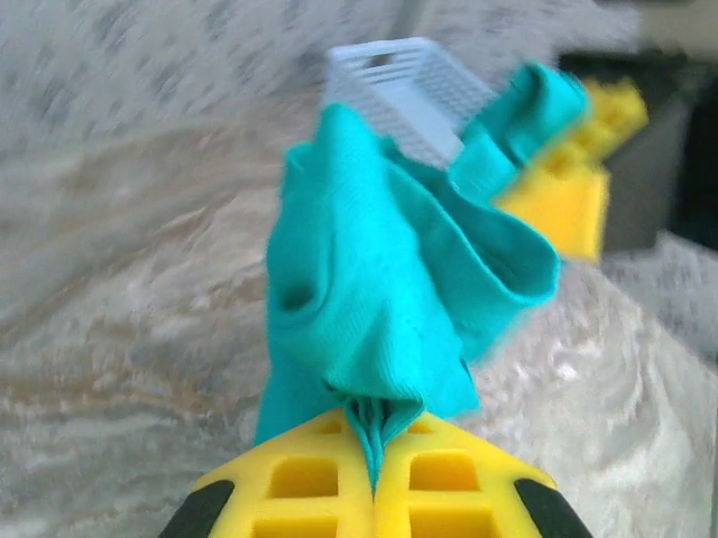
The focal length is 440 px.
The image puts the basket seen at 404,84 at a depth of 0.748 metres.
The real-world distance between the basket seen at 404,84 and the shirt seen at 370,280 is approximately 0.752 metres.
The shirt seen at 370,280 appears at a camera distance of 0.070 metres.
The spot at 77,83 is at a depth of 0.398 metres.
